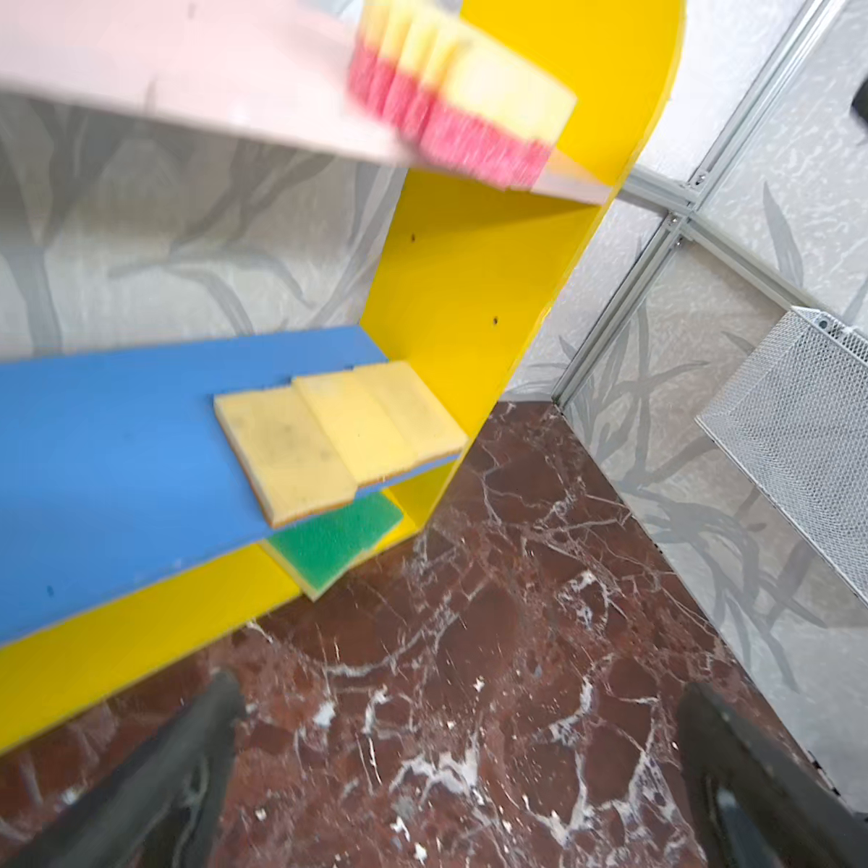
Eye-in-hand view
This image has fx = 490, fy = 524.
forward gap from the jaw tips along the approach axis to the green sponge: 33.8 cm.
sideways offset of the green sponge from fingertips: Left 12.8 cm.
